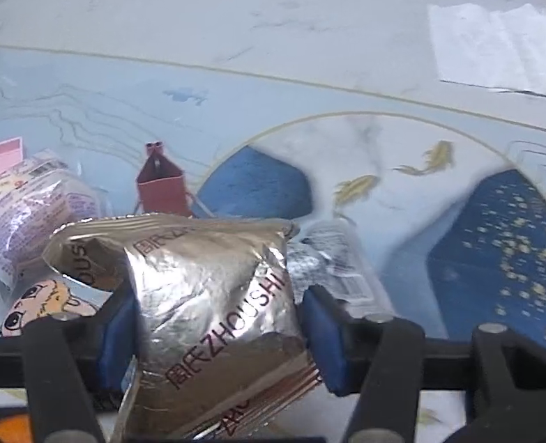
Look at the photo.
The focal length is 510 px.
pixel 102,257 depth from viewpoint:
0.139 meters
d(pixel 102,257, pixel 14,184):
0.152 meters
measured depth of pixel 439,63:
0.418 meters
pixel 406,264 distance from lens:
0.287 meters
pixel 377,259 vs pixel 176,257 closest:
Pixel 176,257
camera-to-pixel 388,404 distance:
0.070 meters
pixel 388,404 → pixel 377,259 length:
0.223 meters
